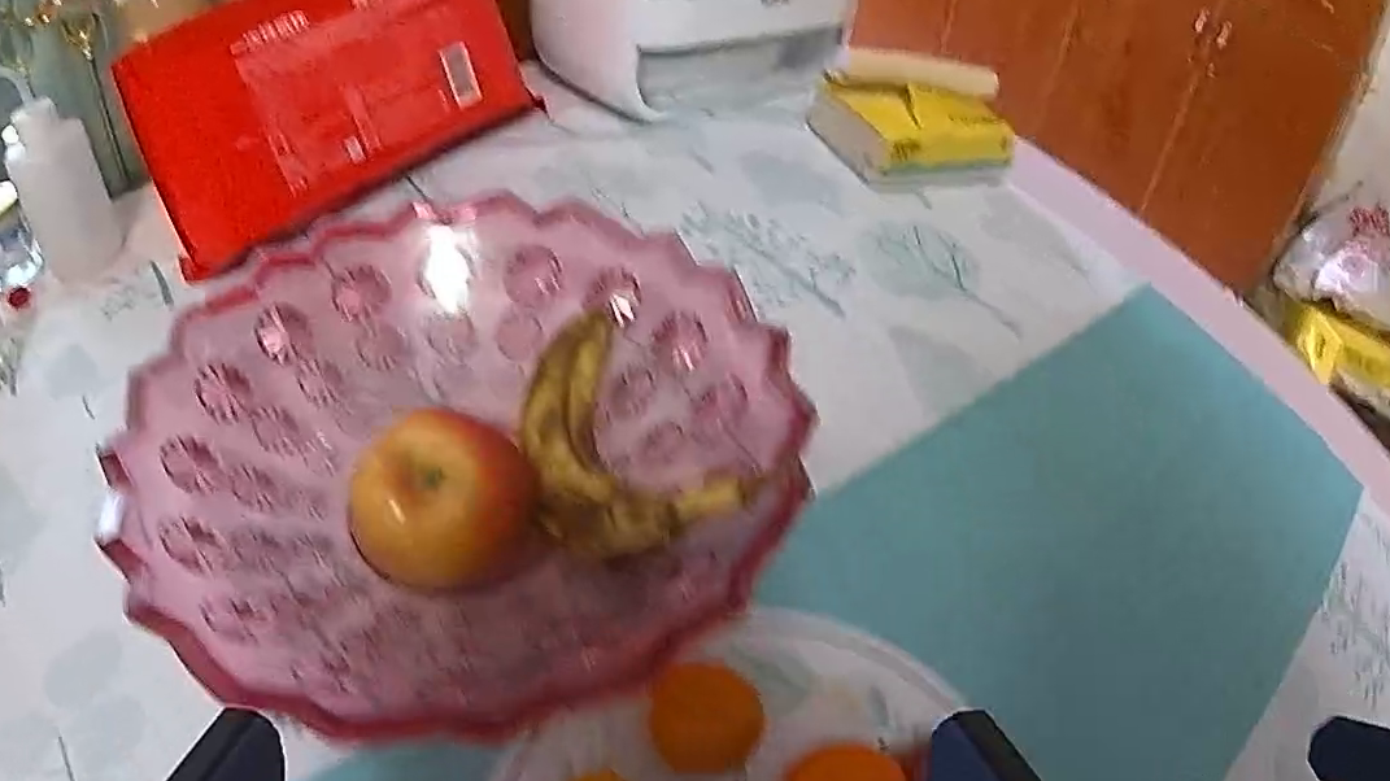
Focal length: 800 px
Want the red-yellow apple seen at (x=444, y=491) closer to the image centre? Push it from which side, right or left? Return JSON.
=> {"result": "left"}
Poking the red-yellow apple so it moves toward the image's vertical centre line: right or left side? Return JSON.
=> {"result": "left"}
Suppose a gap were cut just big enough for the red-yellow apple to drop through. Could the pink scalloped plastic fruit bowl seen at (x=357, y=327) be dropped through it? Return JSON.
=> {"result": "no"}
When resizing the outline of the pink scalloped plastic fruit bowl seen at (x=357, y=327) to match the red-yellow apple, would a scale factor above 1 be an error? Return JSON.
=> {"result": "yes"}
